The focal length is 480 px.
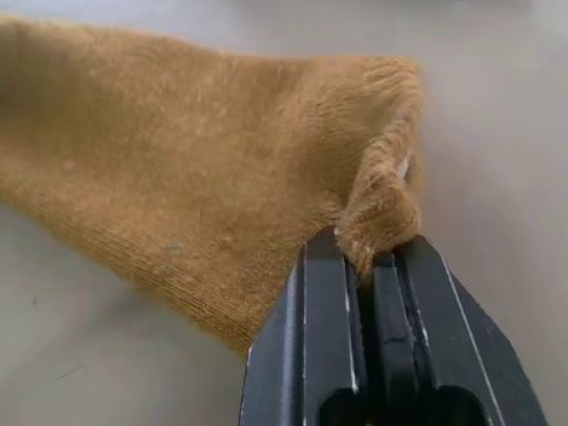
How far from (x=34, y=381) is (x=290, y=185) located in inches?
2.69

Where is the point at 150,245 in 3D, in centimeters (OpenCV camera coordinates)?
(-2.9, 0.7, 10.8)

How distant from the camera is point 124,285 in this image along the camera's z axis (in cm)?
10.7

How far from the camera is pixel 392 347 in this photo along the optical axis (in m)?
0.06

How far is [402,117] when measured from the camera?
9.7 cm

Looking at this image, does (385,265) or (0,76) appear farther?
(0,76)

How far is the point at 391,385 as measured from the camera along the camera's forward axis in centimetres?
5.9

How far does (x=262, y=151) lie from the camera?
4.68 inches

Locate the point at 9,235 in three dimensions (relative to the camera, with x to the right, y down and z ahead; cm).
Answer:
(-6.9, 0.6, 12.3)

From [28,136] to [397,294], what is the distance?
118 millimetres

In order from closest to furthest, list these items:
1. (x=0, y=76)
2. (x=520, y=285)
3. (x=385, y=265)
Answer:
(x=385, y=265), (x=520, y=285), (x=0, y=76)

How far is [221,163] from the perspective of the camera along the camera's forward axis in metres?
0.12

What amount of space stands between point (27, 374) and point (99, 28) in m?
0.10

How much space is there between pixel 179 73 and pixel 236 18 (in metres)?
0.04

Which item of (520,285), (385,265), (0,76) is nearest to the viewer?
(385,265)

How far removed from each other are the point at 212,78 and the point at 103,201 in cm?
4.5

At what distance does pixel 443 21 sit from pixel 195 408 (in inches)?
5.49

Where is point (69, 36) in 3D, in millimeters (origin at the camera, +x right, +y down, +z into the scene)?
(-62, -51, 139)

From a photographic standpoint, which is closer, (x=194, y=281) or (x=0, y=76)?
(x=194, y=281)

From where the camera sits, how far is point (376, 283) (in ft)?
0.23

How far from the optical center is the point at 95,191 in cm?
12.1

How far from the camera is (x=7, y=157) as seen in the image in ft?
0.44
